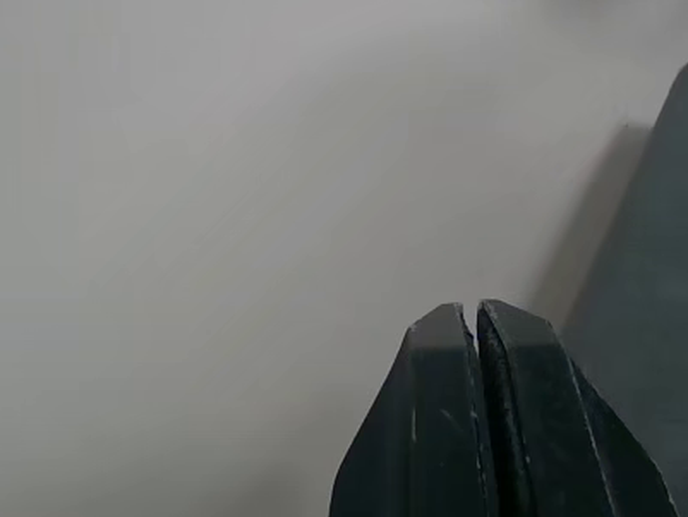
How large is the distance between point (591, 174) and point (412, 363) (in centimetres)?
12.8

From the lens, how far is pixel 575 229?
172 millimetres

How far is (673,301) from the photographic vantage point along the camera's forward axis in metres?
0.13

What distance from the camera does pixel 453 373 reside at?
0.239 feet

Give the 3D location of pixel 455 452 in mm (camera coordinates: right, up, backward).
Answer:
(11, -18, -63)

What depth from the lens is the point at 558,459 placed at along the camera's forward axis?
0.06 meters

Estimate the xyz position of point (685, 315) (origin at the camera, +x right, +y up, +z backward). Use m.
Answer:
(0.066, -0.011, -0.126)

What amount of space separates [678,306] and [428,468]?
88mm

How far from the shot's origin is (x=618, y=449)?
6.3 centimetres

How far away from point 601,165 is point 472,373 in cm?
13.0

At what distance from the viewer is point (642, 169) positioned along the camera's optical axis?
0.513 feet

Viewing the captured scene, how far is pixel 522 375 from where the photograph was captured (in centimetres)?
7.0

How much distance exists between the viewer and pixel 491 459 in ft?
0.21

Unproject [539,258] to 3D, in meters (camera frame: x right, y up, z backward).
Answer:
(0.049, 0.000, -0.168)

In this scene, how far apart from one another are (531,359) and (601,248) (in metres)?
0.08

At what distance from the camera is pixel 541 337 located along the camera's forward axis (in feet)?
0.25
